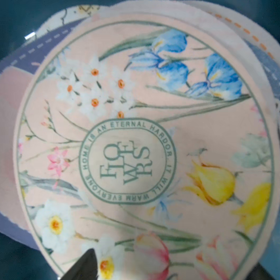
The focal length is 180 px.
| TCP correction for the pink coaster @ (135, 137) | left by 19 millimeters and up by 49 millimeters |
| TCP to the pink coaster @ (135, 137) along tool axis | 39 millimeters |
